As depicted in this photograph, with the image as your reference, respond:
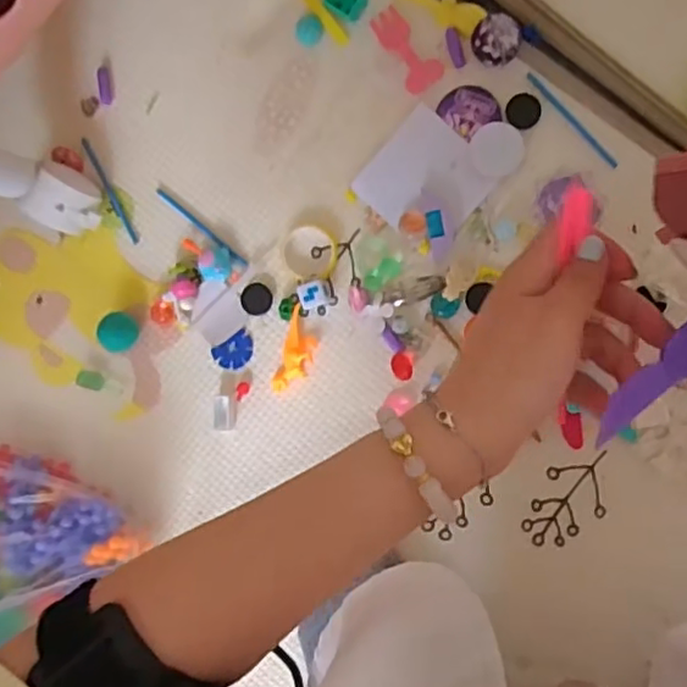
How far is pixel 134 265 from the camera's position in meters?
0.48

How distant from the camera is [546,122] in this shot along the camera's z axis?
40.9cm

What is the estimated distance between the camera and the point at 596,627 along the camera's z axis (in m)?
0.43

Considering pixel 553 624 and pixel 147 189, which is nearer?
pixel 553 624

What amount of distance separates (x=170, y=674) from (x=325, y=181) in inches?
11.62

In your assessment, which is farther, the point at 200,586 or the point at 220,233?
the point at 220,233

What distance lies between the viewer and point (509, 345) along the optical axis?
270mm

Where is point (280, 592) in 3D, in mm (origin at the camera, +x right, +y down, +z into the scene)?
(-23, 93, 267)

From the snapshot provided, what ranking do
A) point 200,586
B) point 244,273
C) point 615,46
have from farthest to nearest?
point 244,273 → point 615,46 → point 200,586

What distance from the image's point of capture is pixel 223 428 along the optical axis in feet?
1.55

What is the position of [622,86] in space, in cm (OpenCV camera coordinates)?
(16.7, -15.4, 39.8)

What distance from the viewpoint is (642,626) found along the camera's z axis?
425 mm

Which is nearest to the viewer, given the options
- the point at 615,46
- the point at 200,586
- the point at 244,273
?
the point at 200,586

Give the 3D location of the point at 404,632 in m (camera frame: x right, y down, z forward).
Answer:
(0.026, 0.121, 0.292)

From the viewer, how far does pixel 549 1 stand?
40.3cm

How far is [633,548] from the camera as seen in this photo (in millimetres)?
424

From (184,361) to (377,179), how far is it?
0.583 ft

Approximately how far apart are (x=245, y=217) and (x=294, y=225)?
0.112 feet

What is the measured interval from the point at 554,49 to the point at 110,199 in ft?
1.00

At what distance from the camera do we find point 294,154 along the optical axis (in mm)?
452

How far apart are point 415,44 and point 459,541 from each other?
316 millimetres

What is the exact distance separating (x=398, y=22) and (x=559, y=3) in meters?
0.10

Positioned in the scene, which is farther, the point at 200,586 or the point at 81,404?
the point at 81,404
